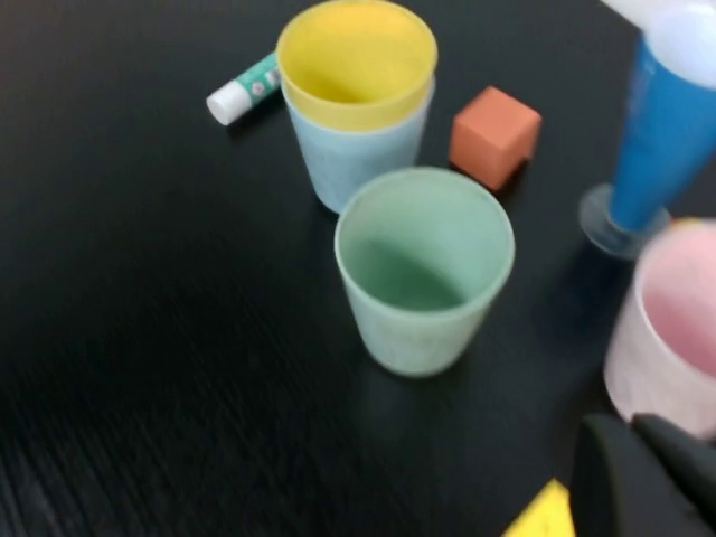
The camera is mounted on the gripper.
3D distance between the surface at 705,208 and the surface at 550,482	22.4 cm
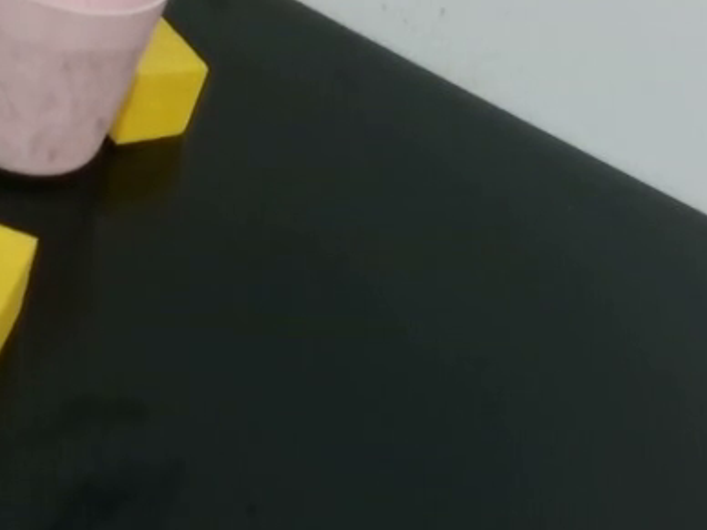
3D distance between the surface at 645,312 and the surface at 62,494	32.4 cm
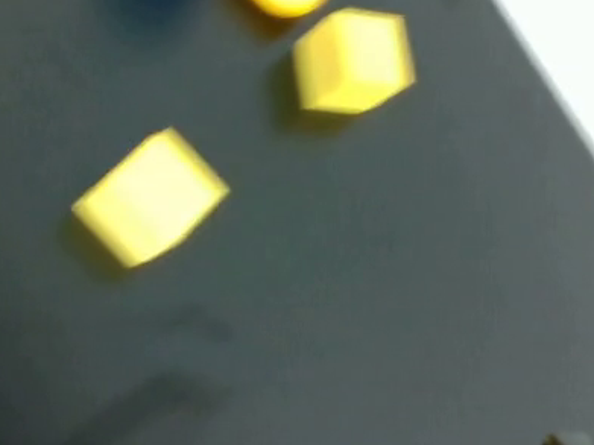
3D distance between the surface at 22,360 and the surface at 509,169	33.5 cm
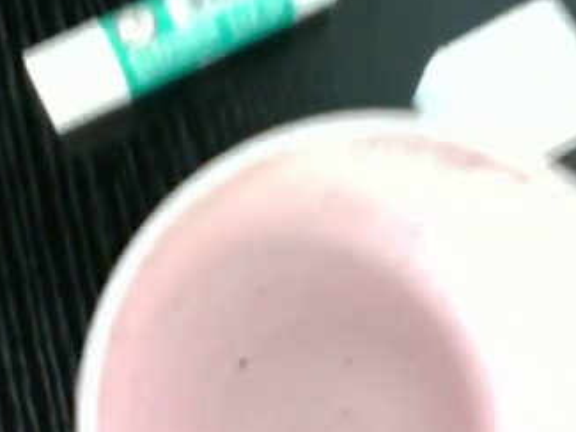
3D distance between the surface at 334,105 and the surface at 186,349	9.3 cm
